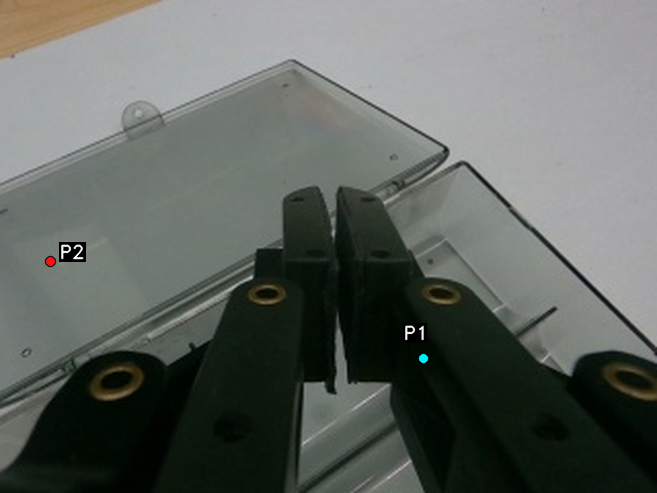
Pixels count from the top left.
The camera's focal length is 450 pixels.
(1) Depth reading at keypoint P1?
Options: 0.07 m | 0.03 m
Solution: 0.07 m
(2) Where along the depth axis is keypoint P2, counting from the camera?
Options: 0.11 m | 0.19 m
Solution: 0.19 m
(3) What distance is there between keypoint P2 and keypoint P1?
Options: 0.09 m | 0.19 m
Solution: 0.19 m
